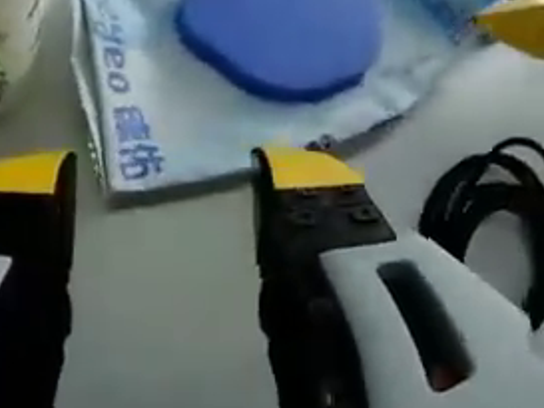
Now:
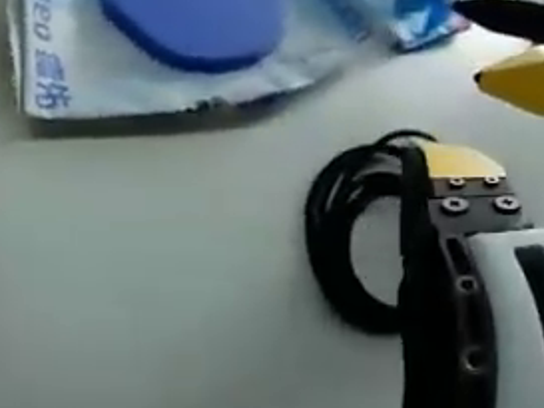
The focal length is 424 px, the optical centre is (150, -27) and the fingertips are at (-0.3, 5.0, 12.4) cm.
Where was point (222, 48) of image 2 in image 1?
[322, 71]
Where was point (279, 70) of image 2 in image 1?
[385, 88]
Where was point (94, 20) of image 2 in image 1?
[176, 58]
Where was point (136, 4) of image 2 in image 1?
[220, 31]
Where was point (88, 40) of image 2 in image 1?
[172, 84]
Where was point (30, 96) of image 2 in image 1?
[115, 166]
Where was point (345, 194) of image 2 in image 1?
[460, 206]
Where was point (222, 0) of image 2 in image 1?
[311, 12]
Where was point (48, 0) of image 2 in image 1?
[120, 41]
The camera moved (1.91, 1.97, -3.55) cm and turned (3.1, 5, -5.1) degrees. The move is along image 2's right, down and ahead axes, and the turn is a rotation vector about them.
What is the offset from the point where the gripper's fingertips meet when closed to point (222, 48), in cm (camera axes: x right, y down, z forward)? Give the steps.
In image 1: (322, 71)
Lens distortion: too large to triangulate
Depth ≈ 20.7 cm
Right of the camera = (x - centre x) × depth / focal length = (222 - 150) × 20.7 / 424 = 3.5 cm
Down from the camera = (y - centre y) × depth / focal length = (48 - (-27)) × 20.7 / 424 = 3.7 cm
From the fingertips = (right, down, depth) - fingertips = (3.5, 3.7, 20.7) - (-0.3, 5.0, 12.4) = (3.8, -1.3, 8.3) cm
Between the fingers? no
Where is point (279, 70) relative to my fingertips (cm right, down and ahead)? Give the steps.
In image 1: (385, 88)
Lens distortion: too large to triangulate
Depth ≈ 20.8 cm
Right of the camera ≈ 6.7 cm
Down from the camera ≈ 5.0 cm
From the fingertips = (right, down, depth) - fingertips = (6.7, 5.0, 20.8) - (-0.3, 5.0, 12.4) = (7.0, 0.0, 8.4) cm
Between the fingers? no
